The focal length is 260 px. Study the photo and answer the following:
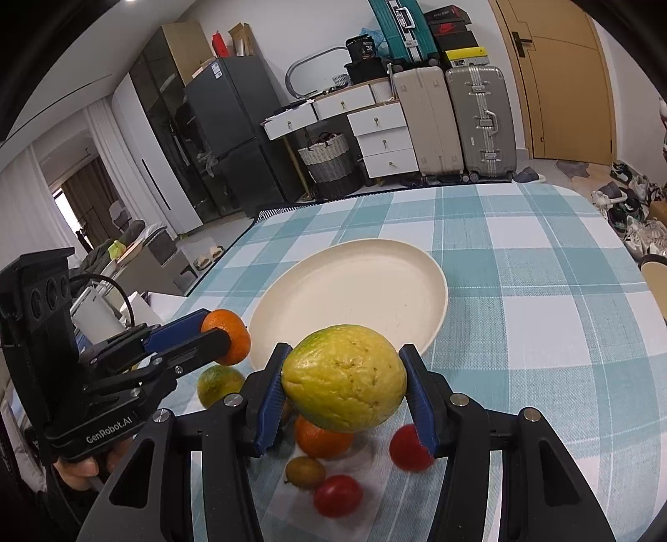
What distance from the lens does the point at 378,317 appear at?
23.5 centimetres

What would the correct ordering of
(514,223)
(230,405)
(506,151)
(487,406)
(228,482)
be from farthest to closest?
(506,151)
(514,223)
(487,406)
(230,405)
(228,482)

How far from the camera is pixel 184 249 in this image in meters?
2.583

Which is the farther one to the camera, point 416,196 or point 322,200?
point 322,200

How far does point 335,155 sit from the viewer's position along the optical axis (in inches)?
62.28

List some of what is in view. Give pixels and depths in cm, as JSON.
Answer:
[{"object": "yellow-green citrus fruit", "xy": [343, 377], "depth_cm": 8.3}, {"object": "plate", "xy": [354, 287], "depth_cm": 27.5}]

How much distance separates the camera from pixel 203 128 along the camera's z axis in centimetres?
163.4

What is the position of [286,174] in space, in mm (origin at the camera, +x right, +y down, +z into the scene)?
(-482, -929, 1897)

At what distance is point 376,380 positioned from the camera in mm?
84

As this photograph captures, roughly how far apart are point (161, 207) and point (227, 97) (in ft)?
6.509

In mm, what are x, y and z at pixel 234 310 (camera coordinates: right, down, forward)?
(-156, 31, 336)

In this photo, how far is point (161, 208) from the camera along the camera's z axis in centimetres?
263.6

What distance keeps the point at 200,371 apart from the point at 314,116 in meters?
1.666

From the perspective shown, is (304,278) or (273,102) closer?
(304,278)

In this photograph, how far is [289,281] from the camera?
0.990ft

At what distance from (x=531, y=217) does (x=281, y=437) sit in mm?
380

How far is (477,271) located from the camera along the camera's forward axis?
0.778 feet

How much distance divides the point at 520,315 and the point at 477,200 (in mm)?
228
